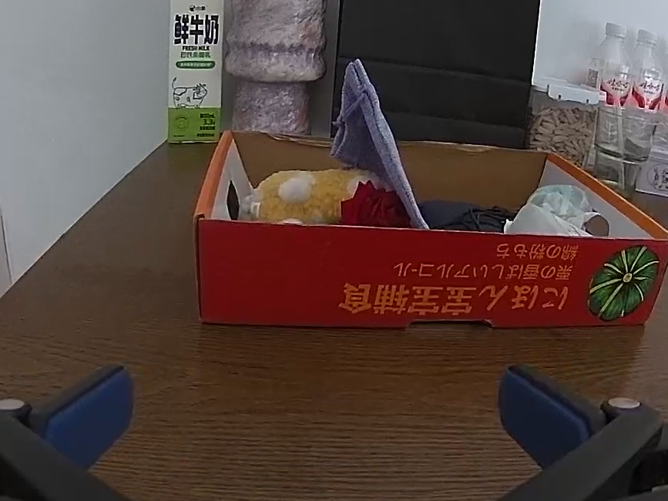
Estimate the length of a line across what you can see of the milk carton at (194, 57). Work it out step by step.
True size ≈ 6.9 cm
Endpoints: (169, 57), (221, 58)
Size in pixels = √((221 - 169)² + (58 - 57)²) = 52 px
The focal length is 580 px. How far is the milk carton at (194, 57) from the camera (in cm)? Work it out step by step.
Depth = focal length × true size / size in pixels = 580 × 6.9 / 52 = 77.0 cm
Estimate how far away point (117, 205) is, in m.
0.536
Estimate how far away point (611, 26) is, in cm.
73.2
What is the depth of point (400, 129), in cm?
72.9
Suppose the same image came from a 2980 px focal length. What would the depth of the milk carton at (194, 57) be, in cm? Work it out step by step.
Depth = focal length × true size / size in pixels = 2980 × 6.9 / 52 = 395.4 cm
